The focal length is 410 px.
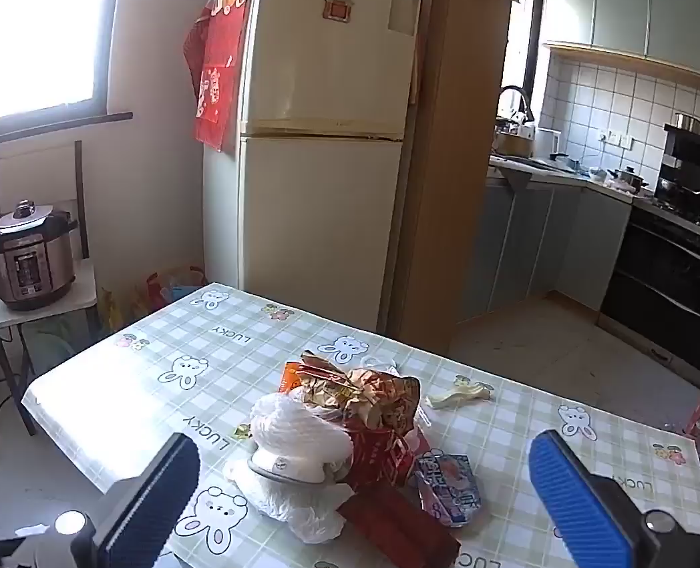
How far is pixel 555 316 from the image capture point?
2.152 meters

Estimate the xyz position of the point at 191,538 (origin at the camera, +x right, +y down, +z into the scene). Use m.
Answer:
(-0.197, 0.303, 0.401)

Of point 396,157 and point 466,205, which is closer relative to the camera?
point 396,157

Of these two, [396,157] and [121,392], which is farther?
[396,157]

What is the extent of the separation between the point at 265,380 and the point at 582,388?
1478 mm

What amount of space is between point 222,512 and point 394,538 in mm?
220

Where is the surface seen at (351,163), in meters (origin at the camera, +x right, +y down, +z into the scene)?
(0.003, -0.327, 1.081)

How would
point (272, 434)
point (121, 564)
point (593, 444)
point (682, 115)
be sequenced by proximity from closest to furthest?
point (121, 564) → point (272, 434) → point (593, 444) → point (682, 115)

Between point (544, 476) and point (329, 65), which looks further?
point (329, 65)

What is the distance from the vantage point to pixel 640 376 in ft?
5.485

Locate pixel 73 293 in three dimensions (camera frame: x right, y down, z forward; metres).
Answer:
(-0.840, 0.008, 1.048)

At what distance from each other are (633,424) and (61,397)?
1.091 m

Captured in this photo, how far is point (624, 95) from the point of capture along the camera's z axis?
211.5cm

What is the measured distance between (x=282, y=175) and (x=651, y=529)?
3.317ft

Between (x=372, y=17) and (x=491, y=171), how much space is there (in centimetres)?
77.6

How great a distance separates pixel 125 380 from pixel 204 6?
1296 millimetres

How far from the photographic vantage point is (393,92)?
41.52 inches

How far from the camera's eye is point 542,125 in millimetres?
2578

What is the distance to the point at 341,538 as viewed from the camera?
43.0cm

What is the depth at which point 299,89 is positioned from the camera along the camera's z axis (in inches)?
35.91

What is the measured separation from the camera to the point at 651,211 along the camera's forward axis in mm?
1723

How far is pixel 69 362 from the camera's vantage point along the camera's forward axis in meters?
0.670

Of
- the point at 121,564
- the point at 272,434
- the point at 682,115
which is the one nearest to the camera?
the point at 121,564
